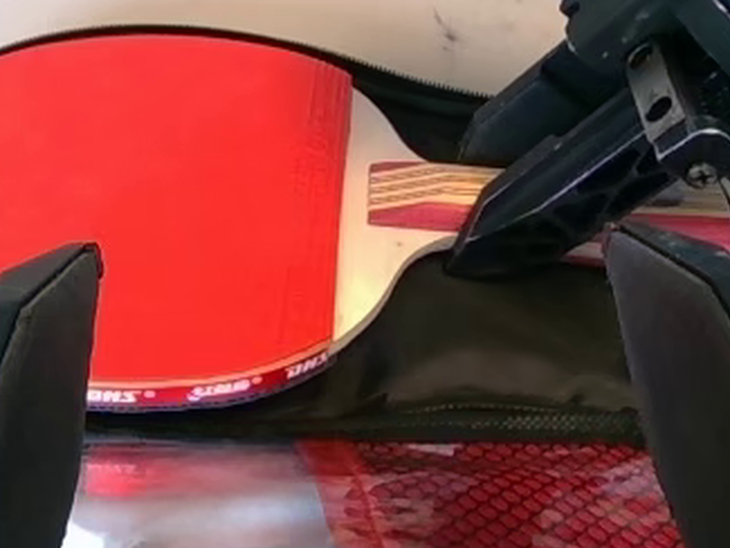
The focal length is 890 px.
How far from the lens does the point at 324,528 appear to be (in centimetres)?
19.3

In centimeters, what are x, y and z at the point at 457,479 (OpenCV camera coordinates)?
(2.0, 4.6, 20.6)

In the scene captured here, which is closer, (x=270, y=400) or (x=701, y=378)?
(x=701, y=378)

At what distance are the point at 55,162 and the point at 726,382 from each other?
0.22m

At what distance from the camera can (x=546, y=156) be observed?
0.753 feet

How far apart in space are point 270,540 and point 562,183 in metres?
0.11

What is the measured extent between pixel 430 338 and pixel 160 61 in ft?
0.45

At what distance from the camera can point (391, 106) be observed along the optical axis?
29.5cm

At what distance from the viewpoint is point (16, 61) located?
0.29 m

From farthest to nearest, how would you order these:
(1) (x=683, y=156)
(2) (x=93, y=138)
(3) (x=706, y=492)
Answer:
(2) (x=93, y=138) → (1) (x=683, y=156) → (3) (x=706, y=492)

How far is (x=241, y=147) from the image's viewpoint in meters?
0.27

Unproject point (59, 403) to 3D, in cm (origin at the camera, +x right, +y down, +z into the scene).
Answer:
(-3.6, 1.5, 10.3)

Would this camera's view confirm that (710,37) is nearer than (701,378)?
No

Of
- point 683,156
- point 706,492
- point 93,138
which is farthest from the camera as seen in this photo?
point 93,138

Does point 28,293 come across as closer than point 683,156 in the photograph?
Yes

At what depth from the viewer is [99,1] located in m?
0.35

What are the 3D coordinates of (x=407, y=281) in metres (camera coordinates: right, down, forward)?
(0.011, 0.002, 0.247)

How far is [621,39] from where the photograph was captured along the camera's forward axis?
8.32 inches

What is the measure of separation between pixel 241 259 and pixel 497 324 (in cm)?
7.1

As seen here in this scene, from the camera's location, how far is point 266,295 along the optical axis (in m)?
0.23

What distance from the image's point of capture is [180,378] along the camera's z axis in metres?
0.21

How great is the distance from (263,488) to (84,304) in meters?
0.10

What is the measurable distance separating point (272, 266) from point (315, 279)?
0.49 inches
